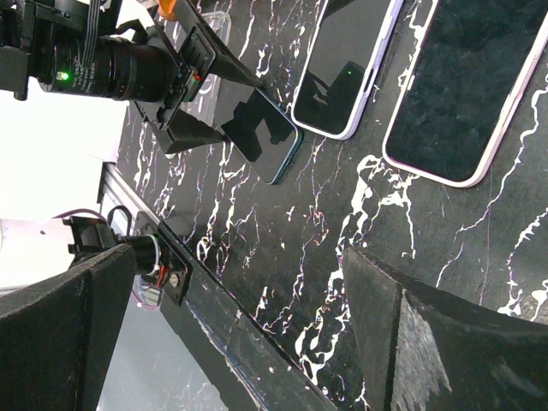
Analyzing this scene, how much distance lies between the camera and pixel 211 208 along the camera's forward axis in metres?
0.49

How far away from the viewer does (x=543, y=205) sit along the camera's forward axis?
22.6 centimetres

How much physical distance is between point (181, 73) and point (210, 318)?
307mm

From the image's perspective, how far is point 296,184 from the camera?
0.37 meters

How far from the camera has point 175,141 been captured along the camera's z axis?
41.5cm

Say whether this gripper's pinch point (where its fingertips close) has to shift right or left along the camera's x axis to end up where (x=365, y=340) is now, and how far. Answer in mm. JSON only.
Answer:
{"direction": "right", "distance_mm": 44}

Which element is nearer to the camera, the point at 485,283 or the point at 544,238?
the point at 544,238

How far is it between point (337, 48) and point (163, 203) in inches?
14.91

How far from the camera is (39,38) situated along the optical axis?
0.29 metres

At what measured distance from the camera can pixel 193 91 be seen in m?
0.36

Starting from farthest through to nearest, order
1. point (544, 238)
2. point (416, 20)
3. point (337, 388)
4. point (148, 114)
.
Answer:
point (148, 114) → point (337, 388) → point (416, 20) → point (544, 238)

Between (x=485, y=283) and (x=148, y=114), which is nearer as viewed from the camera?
(x=485, y=283)

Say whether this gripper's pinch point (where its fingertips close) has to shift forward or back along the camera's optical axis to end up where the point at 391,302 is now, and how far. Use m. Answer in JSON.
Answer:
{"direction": "back", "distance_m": 0.051}

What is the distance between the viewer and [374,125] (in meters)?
0.31

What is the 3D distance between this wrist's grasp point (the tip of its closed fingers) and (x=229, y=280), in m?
0.31

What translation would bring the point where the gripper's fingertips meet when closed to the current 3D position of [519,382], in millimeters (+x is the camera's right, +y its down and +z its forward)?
(52, 7, -92)

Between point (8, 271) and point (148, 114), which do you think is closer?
point (148, 114)

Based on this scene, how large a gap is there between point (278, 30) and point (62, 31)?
8.43 inches

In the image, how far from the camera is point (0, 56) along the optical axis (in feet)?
0.86

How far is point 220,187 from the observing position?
47.2cm

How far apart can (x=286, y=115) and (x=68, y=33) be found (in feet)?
0.67

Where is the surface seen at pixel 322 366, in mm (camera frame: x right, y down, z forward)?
(44, 148, 342)

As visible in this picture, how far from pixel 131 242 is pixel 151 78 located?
28.0cm

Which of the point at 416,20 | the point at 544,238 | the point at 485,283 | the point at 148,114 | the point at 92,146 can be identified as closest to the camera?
the point at 544,238

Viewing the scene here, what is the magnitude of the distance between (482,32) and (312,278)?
23.4 cm

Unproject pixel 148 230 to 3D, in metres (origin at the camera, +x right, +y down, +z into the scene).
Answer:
(-0.212, 0.043, 0.617)

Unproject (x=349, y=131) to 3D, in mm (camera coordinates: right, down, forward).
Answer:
(64, -63, 318)
